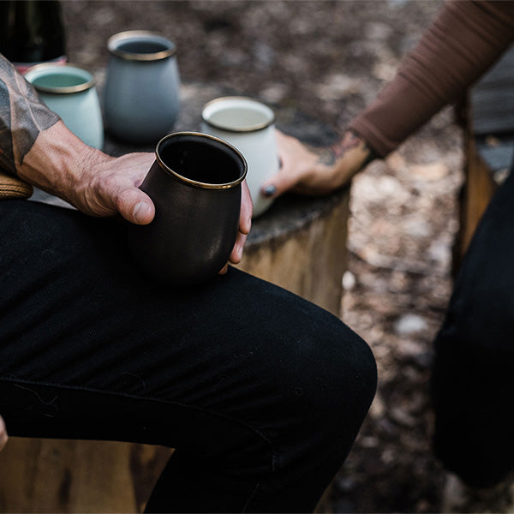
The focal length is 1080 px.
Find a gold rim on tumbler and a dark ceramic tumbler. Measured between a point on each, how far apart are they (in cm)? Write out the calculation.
Gold rim on tumbler: pixel (194, 181), depth: about 79.3 cm
Dark ceramic tumbler: pixel (189, 209), depth: about 80.2 cm
Gap across the image: about 2.1 cm
Depth gap = 80.2 - 79.3 = 0.9 cm
Distance = sqrt(gap across the image^2 + depth gap^2) = sqrt(2.1^2 + 0.9^2) = 2.3 cm
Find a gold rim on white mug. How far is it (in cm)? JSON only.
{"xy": [243, 129], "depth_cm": 100.6}
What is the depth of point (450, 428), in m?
1.220
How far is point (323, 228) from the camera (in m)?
1.115
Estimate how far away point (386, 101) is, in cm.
117.7
